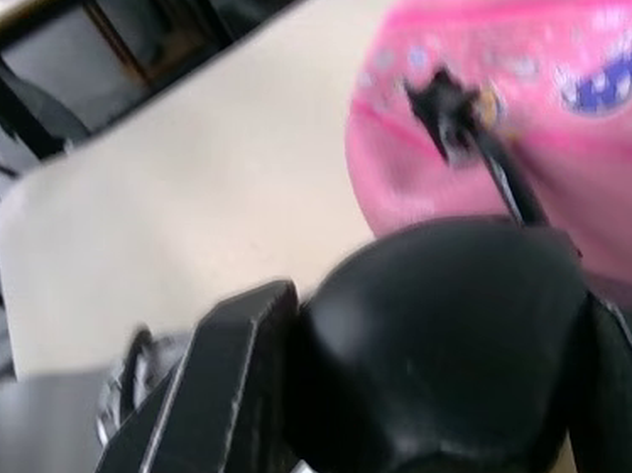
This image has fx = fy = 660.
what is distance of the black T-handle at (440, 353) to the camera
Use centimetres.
7.2
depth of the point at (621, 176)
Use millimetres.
176
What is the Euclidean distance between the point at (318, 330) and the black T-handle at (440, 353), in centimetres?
1.7
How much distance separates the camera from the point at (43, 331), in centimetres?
46.7
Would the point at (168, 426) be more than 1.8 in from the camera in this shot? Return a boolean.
True
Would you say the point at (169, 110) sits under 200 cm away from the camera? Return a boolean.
True
